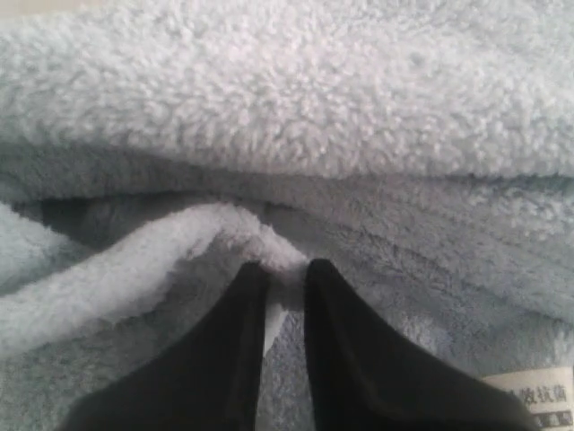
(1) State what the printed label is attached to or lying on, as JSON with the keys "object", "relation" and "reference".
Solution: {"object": "printed label", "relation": "on", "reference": "grey fluffy fabric"}
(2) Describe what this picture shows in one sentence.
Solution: A close-up of folded, fluffy grey fabric with a pinched-up fold near two dark gripper fingers, and part of a light label with printed characters at the lower right.
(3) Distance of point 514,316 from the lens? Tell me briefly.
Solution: That's 0.125 metres.
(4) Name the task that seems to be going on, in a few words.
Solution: Grasping a fold of soft fabric
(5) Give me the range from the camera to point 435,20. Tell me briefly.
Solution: The depth is 0.116 metres.
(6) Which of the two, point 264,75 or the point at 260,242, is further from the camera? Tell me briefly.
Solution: The farther one is the point at 260,242.
